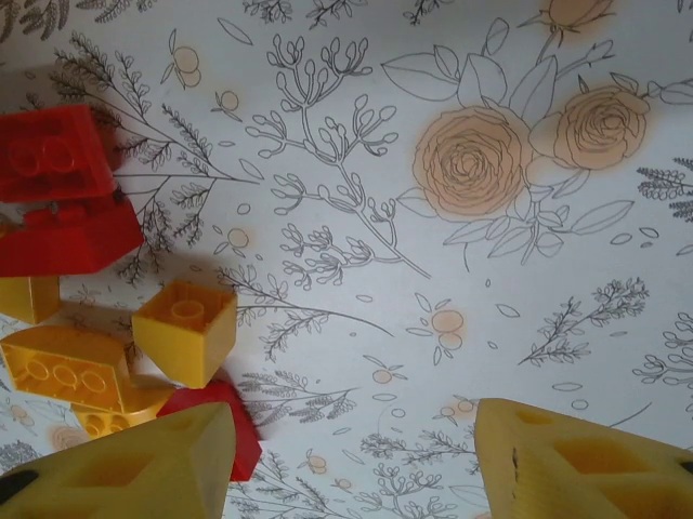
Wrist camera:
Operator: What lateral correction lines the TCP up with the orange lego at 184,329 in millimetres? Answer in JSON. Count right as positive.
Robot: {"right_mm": -65}
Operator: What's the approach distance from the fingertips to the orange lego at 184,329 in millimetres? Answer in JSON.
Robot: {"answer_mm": 69}
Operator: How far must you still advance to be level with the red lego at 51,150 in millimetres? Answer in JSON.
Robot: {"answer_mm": 87}
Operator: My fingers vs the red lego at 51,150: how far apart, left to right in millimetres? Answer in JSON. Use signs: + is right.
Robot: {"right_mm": -110}
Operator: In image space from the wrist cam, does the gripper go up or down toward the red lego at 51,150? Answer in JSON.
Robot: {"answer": "up"}
